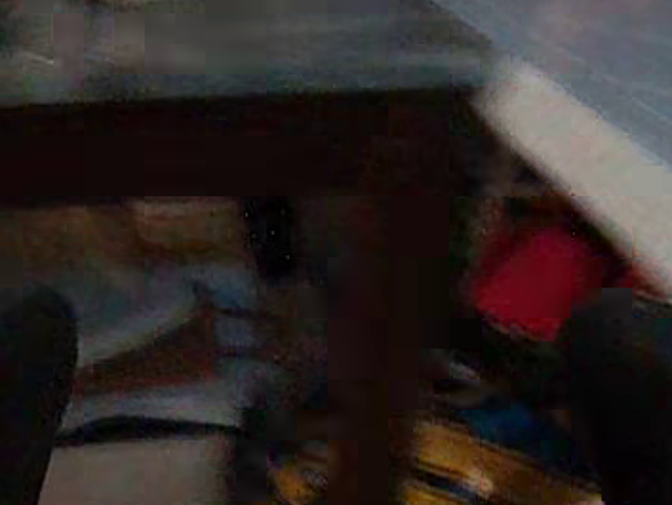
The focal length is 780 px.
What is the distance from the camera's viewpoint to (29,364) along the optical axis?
8.2 centimetres

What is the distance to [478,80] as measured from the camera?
0.443m

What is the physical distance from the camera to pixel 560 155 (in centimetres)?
41.8

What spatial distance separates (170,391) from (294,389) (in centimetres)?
14.7

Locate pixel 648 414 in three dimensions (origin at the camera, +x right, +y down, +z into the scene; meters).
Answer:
(0.032, 0.017, 0.081)

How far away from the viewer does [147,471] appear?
0.869 metres

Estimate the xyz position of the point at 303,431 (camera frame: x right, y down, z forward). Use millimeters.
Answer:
(-40, 215, 917)

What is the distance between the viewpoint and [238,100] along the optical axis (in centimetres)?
42.7

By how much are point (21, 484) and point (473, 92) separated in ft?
1.316

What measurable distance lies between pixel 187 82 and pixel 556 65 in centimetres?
20.7

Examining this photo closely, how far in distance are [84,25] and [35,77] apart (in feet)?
0.234

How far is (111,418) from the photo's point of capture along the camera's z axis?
83.0cm

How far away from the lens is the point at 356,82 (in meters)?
0.434

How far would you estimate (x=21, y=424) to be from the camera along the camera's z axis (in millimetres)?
79

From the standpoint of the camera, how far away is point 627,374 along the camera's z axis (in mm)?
86

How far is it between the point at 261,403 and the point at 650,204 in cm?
63.2

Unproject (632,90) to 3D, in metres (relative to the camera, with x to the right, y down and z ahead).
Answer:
(0.153, -0.083, 0.419)
